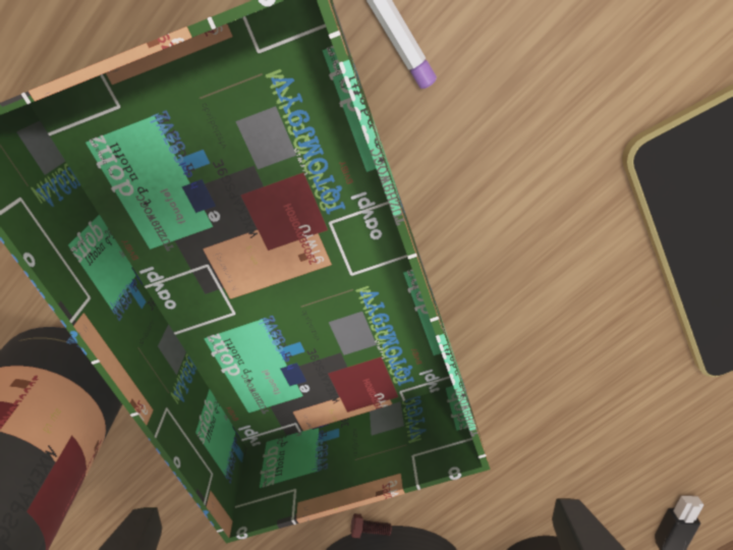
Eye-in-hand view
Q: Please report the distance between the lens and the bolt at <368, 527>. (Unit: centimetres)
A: about 35.7 cm
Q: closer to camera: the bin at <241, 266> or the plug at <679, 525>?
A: the bin
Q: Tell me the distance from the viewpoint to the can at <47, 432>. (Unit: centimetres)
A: about 23.3 cm
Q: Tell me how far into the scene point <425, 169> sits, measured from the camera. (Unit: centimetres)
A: about 25.6 cm
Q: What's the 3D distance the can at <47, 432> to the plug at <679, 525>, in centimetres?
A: about 37.7 cm
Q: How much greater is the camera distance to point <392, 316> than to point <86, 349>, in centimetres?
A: about 7.0 cm
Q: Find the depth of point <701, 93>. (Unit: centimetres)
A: about 24.5 cm
